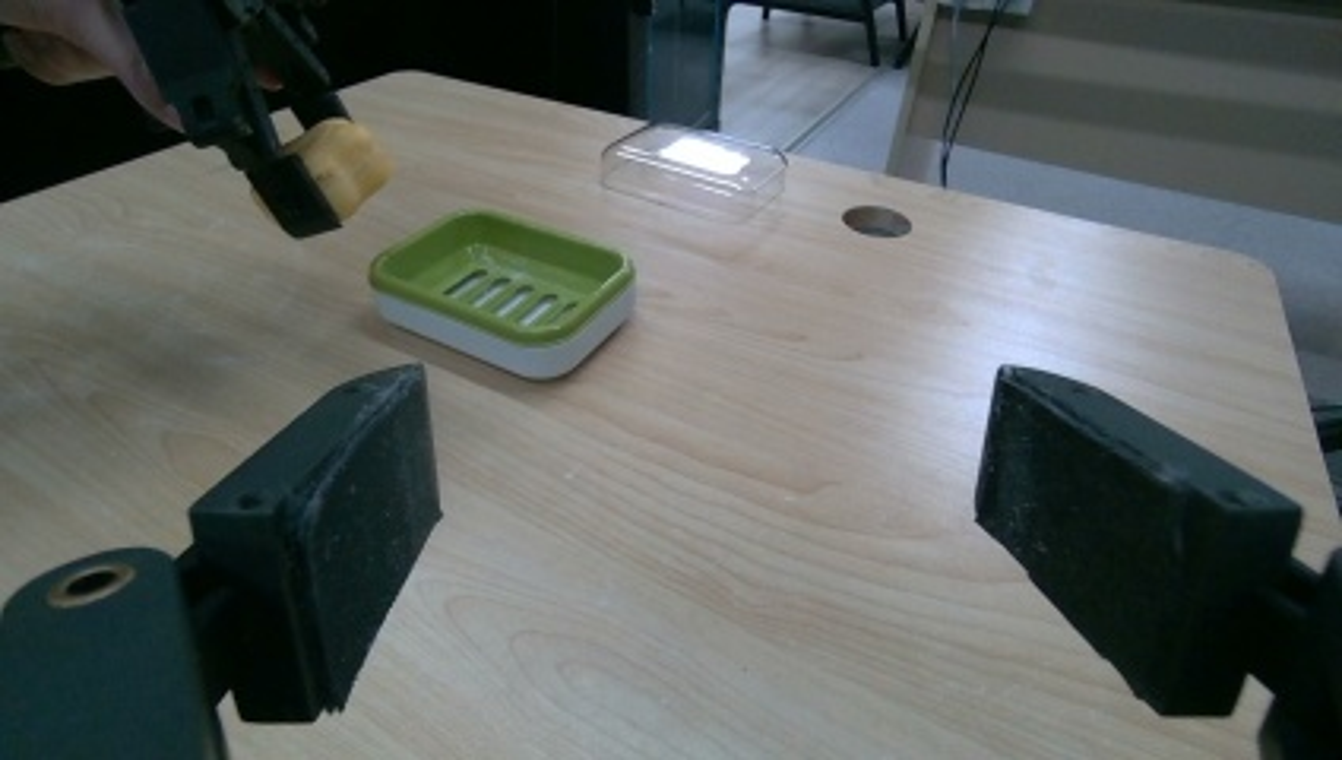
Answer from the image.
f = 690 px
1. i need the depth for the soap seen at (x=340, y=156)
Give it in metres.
Approx. 0.324 m.
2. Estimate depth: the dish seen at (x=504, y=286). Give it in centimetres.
Approx. 40.7 cm.
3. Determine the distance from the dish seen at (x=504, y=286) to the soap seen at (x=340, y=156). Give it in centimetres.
Approx. 11.4 cm.
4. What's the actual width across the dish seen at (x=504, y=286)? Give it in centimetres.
Approx. 13.6 cm.
